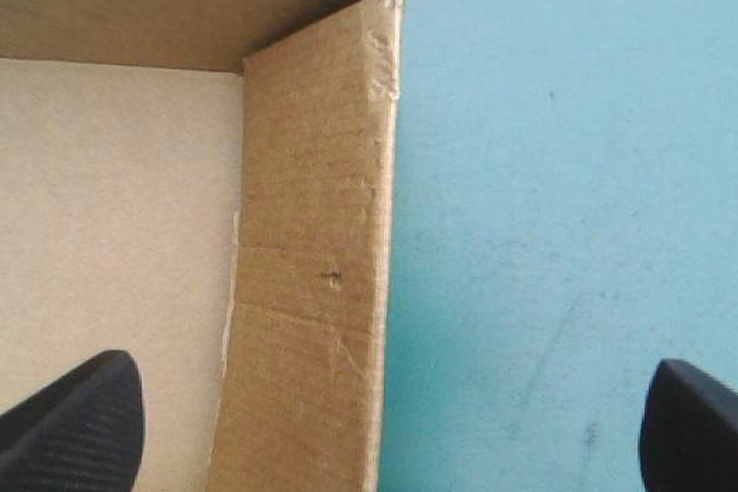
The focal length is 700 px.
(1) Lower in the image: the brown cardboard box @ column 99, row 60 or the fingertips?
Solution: The fingertips.
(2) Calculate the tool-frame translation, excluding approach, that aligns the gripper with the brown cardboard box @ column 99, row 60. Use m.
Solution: 0.120 m left, 0.032 m up.
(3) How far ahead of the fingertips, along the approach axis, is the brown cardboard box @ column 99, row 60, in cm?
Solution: 19.1 cm.
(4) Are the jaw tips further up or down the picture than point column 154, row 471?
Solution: Up.
